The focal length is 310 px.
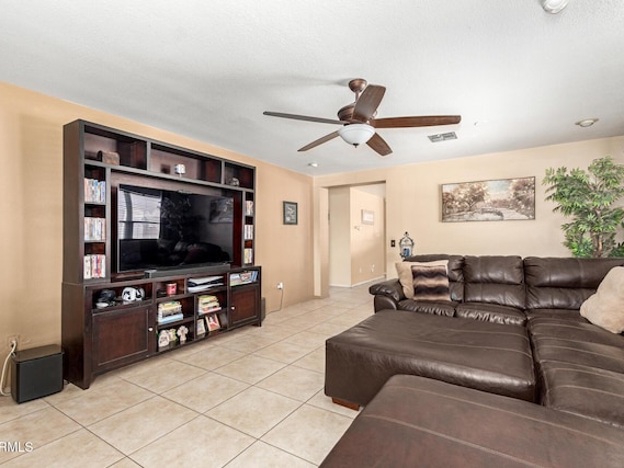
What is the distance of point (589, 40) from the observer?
1.93 metres

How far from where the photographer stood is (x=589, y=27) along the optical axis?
5.98 ft

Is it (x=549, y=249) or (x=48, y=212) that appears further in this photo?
(x=549, y=249)

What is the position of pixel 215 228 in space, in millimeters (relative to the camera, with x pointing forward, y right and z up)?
(3662, -1165, 66)

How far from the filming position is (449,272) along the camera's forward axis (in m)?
3.58

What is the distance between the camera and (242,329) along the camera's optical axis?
395 cm

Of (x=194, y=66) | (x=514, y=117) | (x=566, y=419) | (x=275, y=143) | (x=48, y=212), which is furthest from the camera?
(x=275, y=143)

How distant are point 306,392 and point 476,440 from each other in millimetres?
1515

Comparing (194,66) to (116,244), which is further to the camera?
(116,244)

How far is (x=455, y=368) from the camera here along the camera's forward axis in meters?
1.74

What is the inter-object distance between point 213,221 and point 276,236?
5.07ft

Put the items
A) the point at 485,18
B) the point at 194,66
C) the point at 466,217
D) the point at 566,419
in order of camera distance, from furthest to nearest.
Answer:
the point at 466,217 → the point at 194,66 → the point at 485,18 → the point at 566,419

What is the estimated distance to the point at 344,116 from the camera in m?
2.34

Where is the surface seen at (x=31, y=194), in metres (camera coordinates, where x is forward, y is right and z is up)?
(2.46, -2.30, 0.32)

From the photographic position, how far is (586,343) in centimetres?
199

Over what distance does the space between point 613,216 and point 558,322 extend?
1794mm

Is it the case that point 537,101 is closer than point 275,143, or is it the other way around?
point 537,101

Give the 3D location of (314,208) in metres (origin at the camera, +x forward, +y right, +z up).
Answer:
(5.97, 0.04, 0.49)

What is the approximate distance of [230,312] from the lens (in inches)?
144

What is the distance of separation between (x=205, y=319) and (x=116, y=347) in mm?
1000

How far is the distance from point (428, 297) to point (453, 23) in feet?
8.17

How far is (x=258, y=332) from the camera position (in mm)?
3826

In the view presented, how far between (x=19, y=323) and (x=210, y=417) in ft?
5.78
